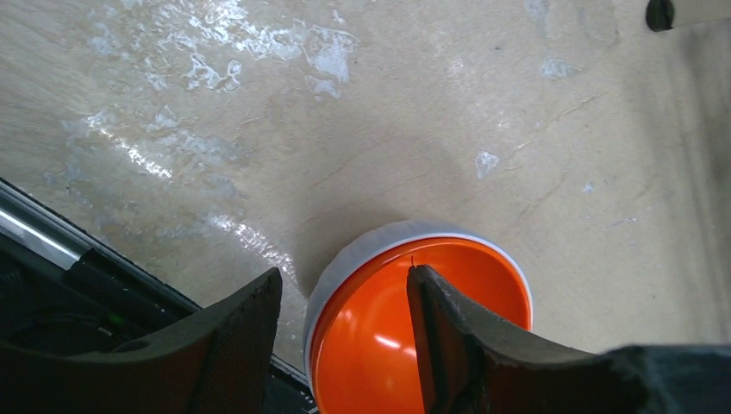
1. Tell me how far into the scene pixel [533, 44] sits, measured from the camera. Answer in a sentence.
Relative to the camera, pixel [533, 44] sits at a depth of 21.4 cm.
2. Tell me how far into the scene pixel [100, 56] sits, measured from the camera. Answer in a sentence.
Relative to the camera, pixel [100, 56] sits at a depth of 16.5 cm.
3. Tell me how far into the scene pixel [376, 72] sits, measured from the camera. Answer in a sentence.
Relative to the camera, pixel [376, 72] sits at a depth of 19.7 cm.
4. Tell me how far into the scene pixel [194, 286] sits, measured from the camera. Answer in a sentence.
Relative to the camera, pixel [194, 286] sits at a depth of 20.7 cm.
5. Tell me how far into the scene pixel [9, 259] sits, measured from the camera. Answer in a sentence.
Relative to the camera, pixel [9, 259] sits at a depth of 17.3 cm.
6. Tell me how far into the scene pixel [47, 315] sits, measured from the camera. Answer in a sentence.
Relative to the camera, pixel [47, 315] sits at a depth of 17.6 cm.
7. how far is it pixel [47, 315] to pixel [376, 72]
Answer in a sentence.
Pixel [47, 315] and pixel [376, 72] are 20.2 cm apart.
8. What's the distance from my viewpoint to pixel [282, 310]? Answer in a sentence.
The camera sees pixel [282, 310] at a depth of 22.5 cm.
